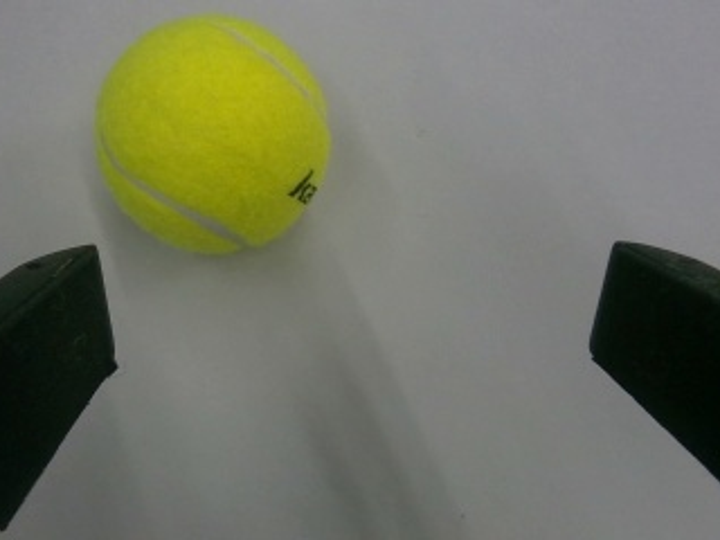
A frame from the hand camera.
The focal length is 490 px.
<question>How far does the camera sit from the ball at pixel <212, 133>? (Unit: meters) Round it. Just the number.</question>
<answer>0.11</answer>
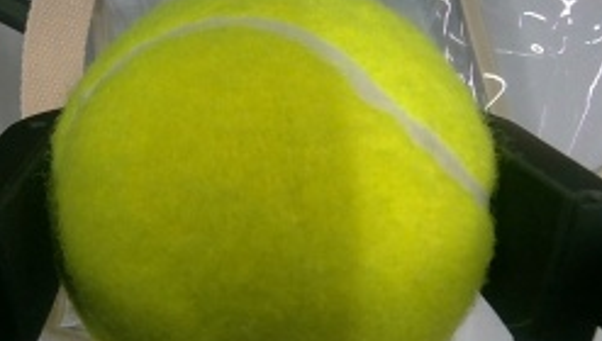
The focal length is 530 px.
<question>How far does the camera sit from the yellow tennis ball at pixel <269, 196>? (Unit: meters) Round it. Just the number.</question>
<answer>0.07</answer>
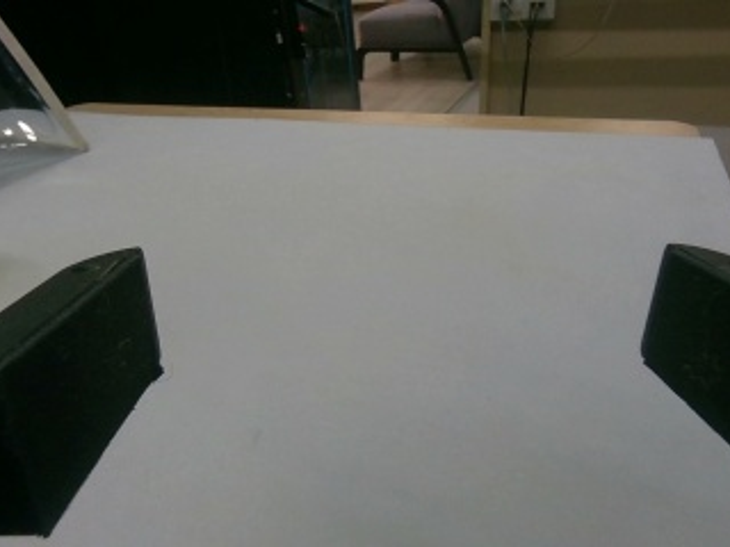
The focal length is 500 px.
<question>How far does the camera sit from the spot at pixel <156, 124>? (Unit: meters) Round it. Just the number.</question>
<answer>0.53</answer>
